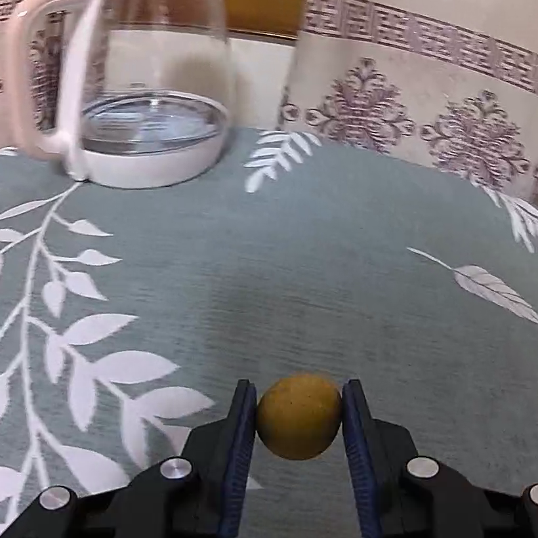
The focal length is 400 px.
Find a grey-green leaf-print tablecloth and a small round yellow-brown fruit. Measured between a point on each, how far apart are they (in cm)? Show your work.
Grey-green leaf-print tablecloth: pixel (182, 283), depth: about 21.7 cm
Small round yellow-brown fruit: pixel (300, 417), depth: about 11.5 cm
Difference across the image: about 7.6 cm
Depth difference = 21.7 - 11.5 = 10.2 cm
Straight-line distance = sqrt(difference across the image^2 + depth difference^2) = sqrt(7.6^2 + 10.2^2) = 12.7 cm
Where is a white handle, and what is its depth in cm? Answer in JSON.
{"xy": [82, 65], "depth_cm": 22.2}
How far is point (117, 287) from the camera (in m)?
0.20
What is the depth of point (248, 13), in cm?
40.7
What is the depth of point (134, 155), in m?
0.27
